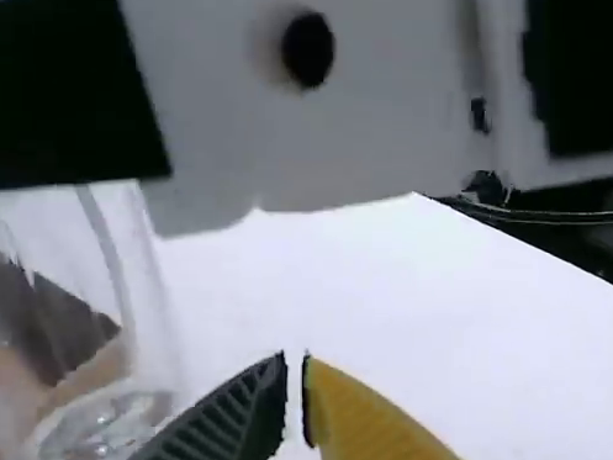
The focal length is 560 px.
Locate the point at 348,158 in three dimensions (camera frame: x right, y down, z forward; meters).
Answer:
(0.006, -0.010, 0.080)

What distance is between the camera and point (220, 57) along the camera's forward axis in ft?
0.245

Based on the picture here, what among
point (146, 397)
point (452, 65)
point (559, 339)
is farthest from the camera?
point (559, 339)

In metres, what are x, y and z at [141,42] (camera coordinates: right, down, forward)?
(-0.021, -0.024, 0.074)

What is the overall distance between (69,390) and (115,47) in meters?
0.254

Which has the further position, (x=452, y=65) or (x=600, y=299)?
(x=600, y=299)

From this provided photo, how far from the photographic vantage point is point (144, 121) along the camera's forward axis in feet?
0.259

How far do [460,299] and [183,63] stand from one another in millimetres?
451

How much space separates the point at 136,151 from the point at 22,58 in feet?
0.058

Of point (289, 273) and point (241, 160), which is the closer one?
point (241, 160)

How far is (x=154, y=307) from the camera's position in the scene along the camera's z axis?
406 mm

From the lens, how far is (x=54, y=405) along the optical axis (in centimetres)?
27.8

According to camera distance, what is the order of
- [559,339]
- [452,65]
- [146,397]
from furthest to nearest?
[559,339] > [146,397] > [452,65]

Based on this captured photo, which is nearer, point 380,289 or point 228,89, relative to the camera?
point 228,89

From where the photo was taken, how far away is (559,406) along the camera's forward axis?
1.277ft

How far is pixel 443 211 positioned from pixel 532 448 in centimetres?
35.1

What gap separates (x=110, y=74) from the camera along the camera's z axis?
7.6 centimetres

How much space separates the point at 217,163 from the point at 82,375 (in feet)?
0.810

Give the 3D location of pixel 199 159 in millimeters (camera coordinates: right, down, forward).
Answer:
(-16, -10, 82)

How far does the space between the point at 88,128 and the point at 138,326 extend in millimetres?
328

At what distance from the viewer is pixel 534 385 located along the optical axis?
1.325 feet

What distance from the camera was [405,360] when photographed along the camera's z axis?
405 mm

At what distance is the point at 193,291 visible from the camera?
432mm
